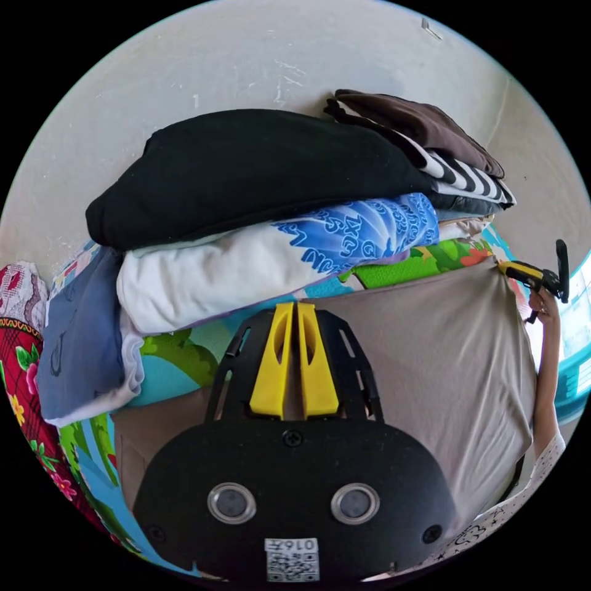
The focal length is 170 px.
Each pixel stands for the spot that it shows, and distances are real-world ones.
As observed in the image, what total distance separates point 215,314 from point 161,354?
0.430ft

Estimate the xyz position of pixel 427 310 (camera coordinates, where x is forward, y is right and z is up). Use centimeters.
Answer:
(23.8, 21.4, -1.5)

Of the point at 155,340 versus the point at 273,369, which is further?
the point at 155,340

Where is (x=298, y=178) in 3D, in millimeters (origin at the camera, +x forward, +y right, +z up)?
(133, 1, 112)

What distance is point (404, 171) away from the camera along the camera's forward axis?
151 millimetres

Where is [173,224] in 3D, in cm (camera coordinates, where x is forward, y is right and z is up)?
(12.1, -11.1, 6.9)

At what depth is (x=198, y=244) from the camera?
15.4 cm

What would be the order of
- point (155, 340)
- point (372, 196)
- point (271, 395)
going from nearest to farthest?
point (271, 395), point (372, 196), point (155, 340)

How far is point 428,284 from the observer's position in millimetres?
264

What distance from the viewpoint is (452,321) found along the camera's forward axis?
22.6 cm

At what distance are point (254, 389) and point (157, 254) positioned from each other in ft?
0.552

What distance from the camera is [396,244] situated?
0.181 m

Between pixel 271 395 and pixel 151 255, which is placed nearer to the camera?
pixel 271 395

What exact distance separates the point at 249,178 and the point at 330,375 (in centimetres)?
15.9

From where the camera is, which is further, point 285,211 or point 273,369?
point 285,211

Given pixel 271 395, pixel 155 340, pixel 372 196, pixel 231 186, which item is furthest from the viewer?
pixel 155 340

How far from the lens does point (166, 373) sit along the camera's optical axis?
0.627 feet

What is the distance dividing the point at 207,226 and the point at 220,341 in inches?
5.89

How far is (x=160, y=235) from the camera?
124 mm

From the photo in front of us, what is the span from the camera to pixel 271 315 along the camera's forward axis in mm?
105

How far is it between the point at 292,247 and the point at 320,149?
113 mm

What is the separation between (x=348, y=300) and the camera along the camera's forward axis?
0.245 metres

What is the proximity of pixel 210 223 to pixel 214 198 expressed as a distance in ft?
0.076
